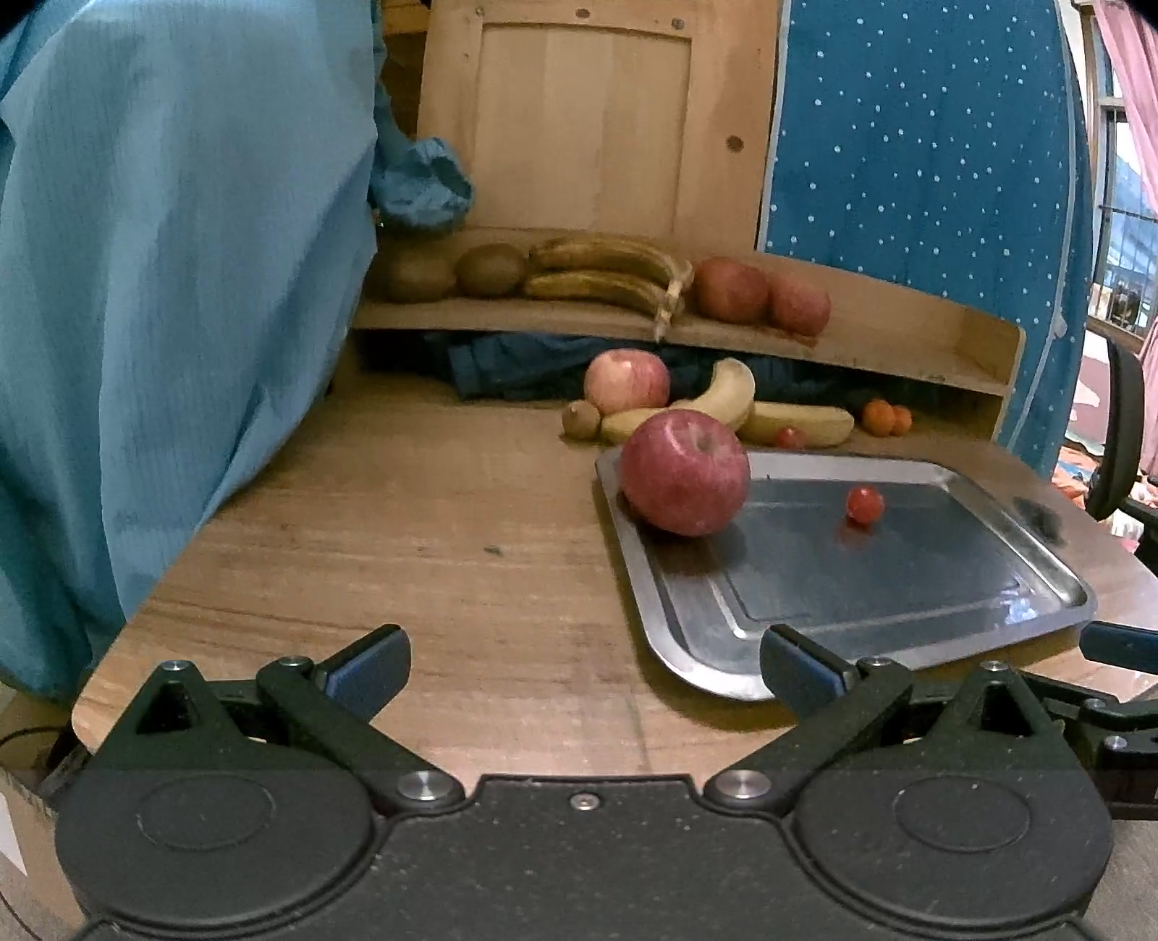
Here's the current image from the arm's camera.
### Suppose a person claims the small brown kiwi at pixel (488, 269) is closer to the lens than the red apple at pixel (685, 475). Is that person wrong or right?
Wrong

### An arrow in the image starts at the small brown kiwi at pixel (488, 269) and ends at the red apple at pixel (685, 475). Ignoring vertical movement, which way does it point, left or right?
Right

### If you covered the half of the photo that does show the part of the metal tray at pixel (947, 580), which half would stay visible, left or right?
Left

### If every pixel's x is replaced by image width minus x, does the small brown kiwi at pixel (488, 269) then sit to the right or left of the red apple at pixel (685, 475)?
Right

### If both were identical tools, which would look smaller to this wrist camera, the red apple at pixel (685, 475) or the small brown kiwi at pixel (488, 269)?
The small brown kiwi

